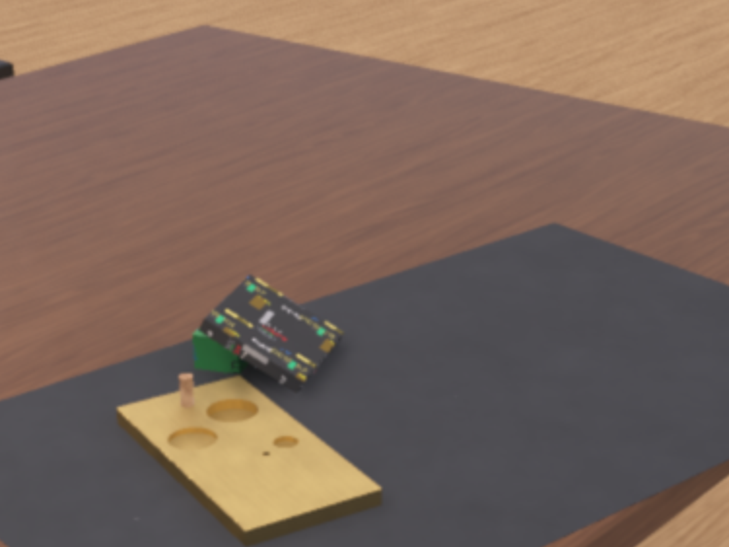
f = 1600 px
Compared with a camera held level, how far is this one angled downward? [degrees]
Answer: 22 deg
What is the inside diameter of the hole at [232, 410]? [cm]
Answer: 3.2cm
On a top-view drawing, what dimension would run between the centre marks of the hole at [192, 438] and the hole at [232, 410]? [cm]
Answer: 4.3cm
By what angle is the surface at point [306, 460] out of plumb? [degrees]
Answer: 90 deg
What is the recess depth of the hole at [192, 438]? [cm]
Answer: 0.4cm
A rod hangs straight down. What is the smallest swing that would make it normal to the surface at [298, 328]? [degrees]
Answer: 28 deg
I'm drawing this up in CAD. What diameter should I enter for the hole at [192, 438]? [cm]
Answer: 3.0cm
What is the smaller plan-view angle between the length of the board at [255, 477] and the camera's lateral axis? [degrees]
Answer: 59 deg
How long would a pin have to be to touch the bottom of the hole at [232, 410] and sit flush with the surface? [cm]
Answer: 0.7cm
